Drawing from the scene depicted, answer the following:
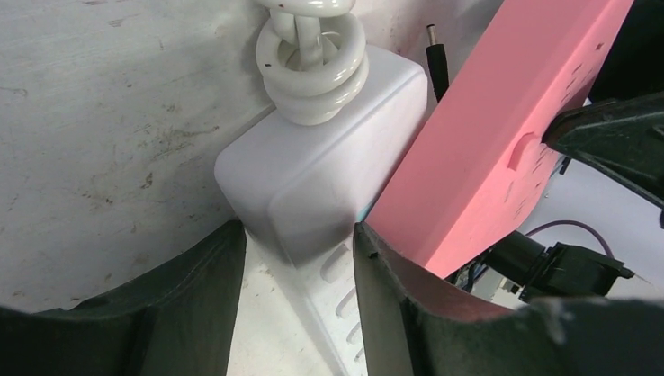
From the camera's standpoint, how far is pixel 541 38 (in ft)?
0.442

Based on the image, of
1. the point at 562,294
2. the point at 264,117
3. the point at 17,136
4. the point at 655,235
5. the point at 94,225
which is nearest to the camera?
the point at 17,136

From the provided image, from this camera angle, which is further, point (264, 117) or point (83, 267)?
point (264, 117)

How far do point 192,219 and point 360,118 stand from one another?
0.066 metres

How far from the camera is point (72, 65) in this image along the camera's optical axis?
82mm

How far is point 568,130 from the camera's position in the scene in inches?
5.89

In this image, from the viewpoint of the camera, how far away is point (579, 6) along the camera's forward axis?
13.0 cm

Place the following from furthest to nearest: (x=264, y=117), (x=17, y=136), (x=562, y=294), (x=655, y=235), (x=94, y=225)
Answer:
(x=655, y=235), (x=562, y=294), (x=264, y=117), (x=94, y=225), (x=17, y=136)

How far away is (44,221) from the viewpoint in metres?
0.094

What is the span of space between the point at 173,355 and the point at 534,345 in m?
0.064

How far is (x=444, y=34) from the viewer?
19.4cm

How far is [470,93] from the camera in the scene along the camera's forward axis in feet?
0.470

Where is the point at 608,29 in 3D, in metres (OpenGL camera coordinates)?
(0.098, 0.056, -0.142)

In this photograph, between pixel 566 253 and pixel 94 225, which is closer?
pixel 94 225

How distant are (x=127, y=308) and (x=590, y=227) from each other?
0.860 metres

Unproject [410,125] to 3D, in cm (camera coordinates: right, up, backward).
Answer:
(2.9, 2.3, -14.5)

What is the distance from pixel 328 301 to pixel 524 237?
0.439 m

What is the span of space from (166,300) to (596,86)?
23.9 cm

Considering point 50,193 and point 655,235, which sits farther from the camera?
point 655,235

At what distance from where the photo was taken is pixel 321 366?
0.309 metres

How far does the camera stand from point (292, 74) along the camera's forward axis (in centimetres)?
10.6

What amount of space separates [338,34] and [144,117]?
2.29 inches

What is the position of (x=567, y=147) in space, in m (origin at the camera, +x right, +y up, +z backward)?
(0.093, 0.016, -0.157)
